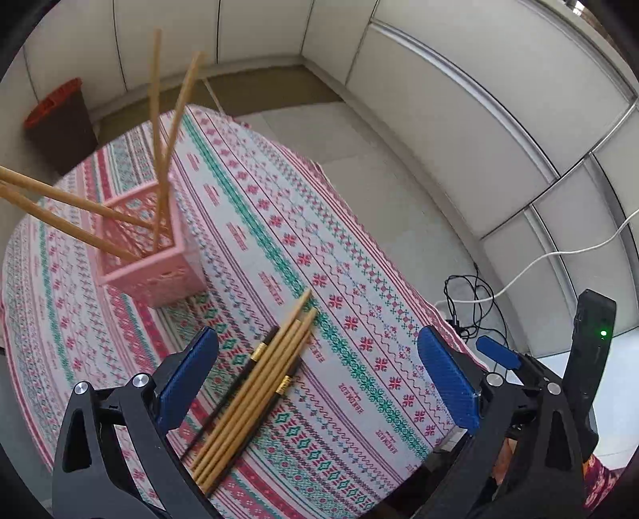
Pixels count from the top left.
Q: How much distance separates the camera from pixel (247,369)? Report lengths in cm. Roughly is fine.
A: 21 centimeters.
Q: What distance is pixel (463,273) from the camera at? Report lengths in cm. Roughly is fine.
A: 66 centimeters.
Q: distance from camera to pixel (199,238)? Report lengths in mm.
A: 258 millimeters.
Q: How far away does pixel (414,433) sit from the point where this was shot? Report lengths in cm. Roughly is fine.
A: 22 centimeters.
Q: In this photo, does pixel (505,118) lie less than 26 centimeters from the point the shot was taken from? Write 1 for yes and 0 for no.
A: 0
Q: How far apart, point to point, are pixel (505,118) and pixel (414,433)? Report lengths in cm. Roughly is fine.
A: 64 centimeters.
